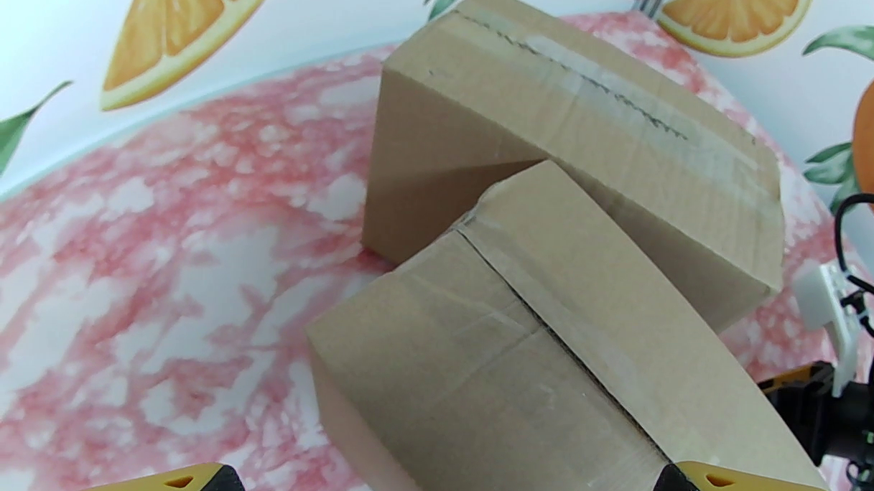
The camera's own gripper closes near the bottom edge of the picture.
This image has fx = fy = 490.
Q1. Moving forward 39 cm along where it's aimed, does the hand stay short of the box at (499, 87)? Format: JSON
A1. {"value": false}

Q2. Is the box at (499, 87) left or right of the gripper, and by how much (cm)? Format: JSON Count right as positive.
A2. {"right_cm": 3.8}

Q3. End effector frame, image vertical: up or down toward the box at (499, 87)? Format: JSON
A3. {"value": "up"}

